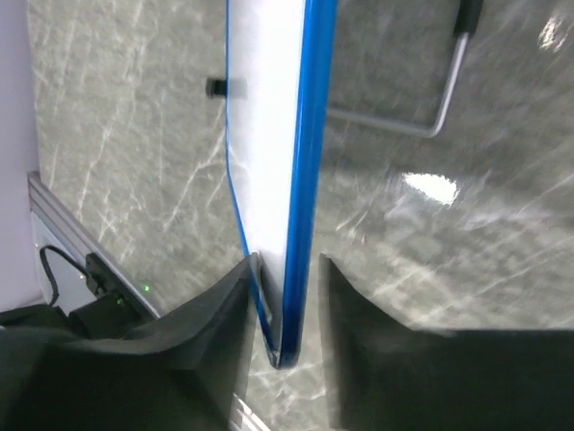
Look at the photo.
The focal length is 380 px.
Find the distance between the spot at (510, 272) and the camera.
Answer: About 20.7 centimeters.
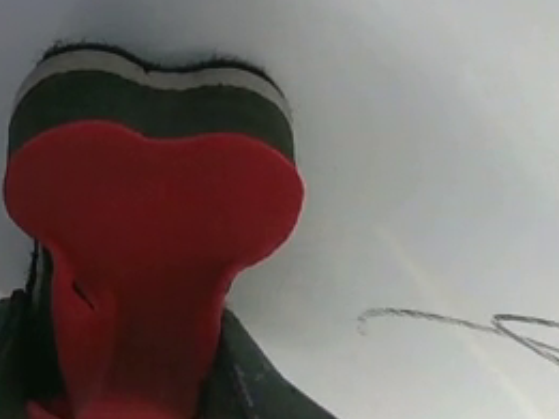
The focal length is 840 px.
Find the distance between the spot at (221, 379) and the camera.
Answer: About 11.4 centimeters.
